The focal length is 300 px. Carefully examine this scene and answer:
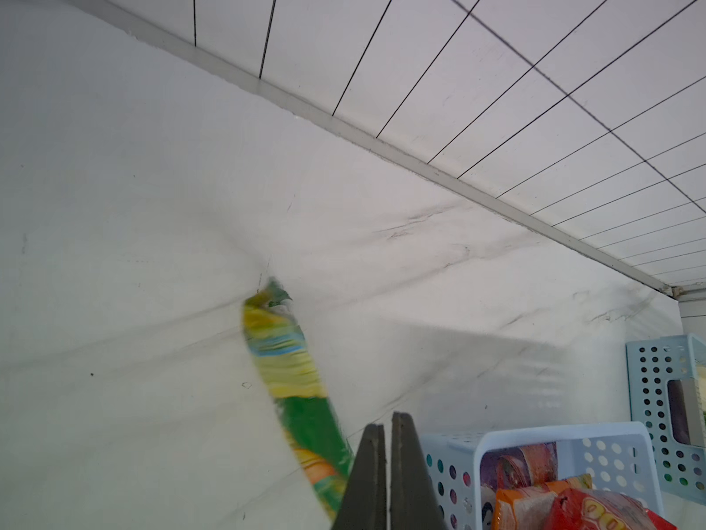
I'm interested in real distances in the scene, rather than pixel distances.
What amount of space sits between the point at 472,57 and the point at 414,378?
10.61 inches

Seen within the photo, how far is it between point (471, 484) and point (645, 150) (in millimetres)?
358

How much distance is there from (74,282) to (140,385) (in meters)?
0.07

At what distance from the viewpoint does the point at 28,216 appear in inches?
7.60

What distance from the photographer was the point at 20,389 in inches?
6.84

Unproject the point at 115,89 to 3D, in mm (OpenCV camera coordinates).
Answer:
(-173, -120, 230)

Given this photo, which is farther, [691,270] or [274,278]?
[691,270]

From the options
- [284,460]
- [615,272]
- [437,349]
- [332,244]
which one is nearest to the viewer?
[284,460]

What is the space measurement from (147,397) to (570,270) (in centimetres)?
53.4

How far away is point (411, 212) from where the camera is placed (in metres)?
0.32

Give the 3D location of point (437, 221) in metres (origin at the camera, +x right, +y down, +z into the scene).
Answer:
(0.099, -0.047, 0.337)

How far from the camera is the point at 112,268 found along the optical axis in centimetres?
20.3

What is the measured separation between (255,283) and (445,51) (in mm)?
236

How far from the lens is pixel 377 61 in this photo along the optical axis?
0.849ft

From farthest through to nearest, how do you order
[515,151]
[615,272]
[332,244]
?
[615,272] → [515,151] → [332,244]

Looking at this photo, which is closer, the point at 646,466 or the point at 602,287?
the point at 646,466

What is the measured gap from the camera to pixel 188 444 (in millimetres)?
199

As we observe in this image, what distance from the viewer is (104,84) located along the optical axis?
0.747 ft

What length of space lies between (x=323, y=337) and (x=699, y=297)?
810mm

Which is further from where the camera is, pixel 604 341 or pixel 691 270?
pixel 691 270

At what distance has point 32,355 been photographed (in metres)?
0.18

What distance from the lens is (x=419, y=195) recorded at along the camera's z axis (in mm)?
334

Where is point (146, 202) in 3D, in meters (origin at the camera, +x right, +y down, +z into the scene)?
(-0.145, -0.041, 0.221)
